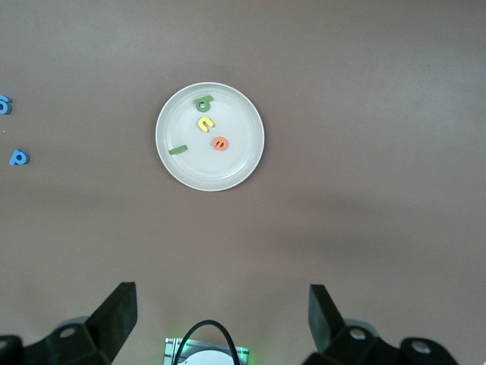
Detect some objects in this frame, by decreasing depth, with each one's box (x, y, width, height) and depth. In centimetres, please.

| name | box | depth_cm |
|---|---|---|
| blue letter | [9, 150, 21, 16] | 56.1 |
| white plate | [156, 82, 108, 110] | 56.0 |
| yellow letter | [197, 116, 17, 16] | 54.6 |
| blue letter | [0, 95, 11, 19] | 53.3 |

